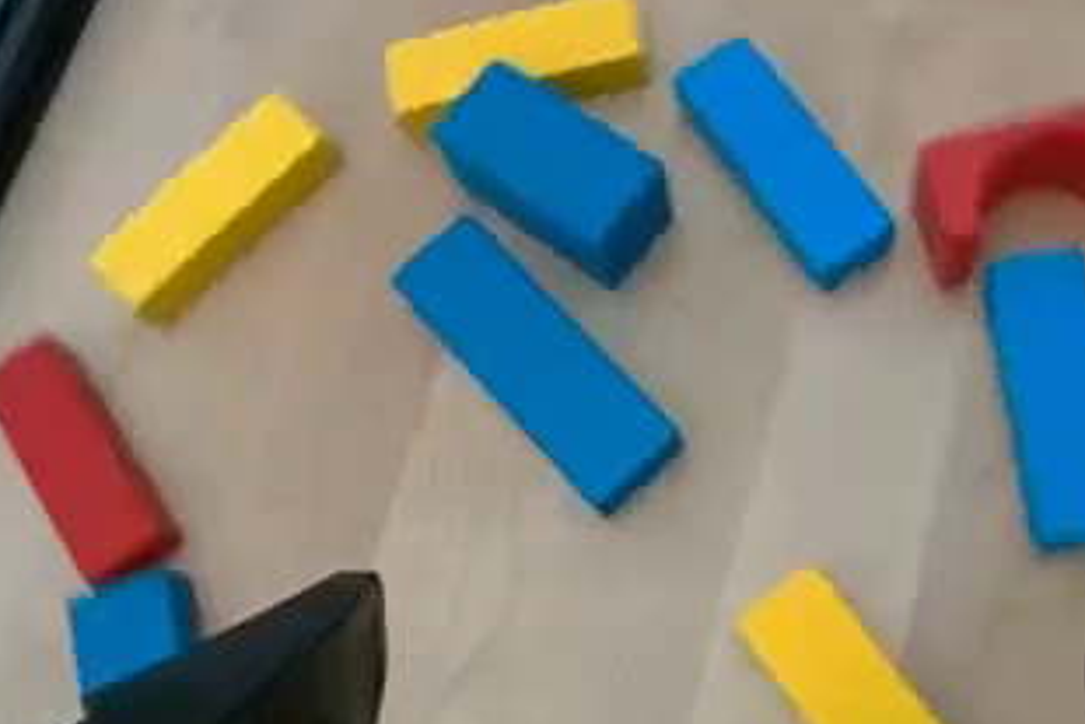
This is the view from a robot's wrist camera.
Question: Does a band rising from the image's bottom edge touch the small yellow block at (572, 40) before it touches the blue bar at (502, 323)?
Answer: no

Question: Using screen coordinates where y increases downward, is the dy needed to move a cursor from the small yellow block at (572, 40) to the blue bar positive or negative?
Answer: positive

